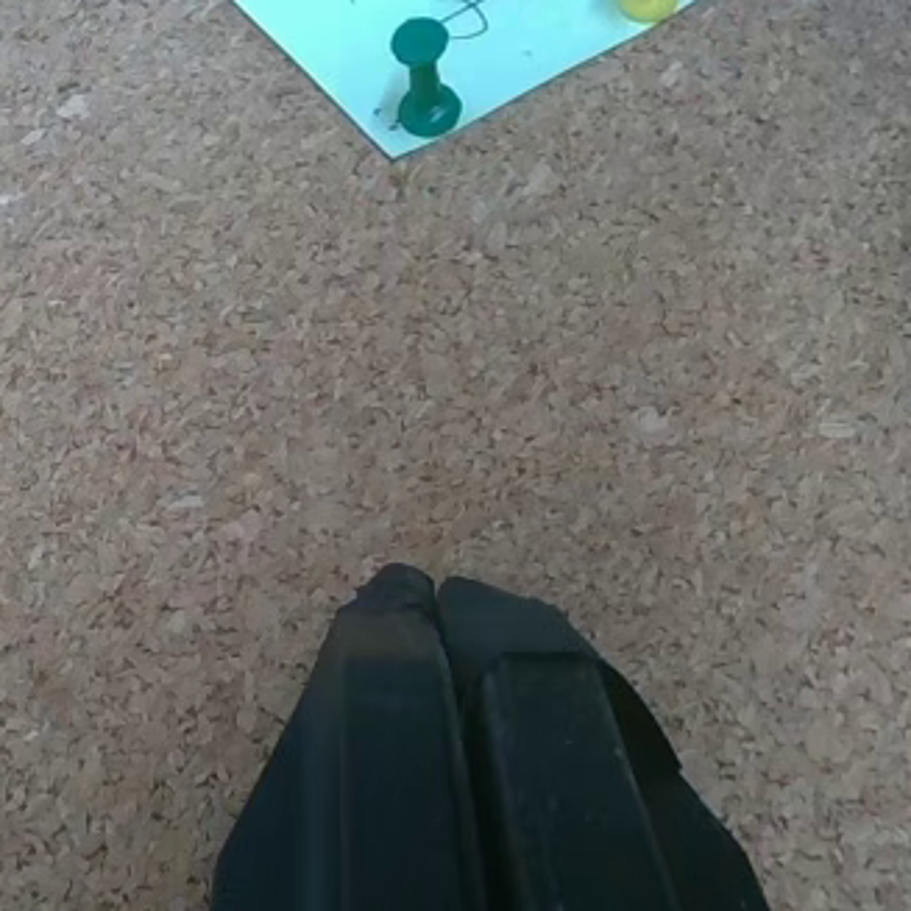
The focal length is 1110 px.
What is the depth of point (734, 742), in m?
0.100
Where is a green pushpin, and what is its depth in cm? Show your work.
Pixel: (430, 112)
Edge pixels: (422, 17), (432, 134)
Size in pixels = sqrt((432 - 422)^2 + (134 - 17)^2) = 117 px
True size ≈ 1.4 cm
Distance = focal length * true size / size in pixels = 1110 * 1.4 / 117 = 13.3 cm
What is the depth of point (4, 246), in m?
0.133
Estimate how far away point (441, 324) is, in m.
0.124
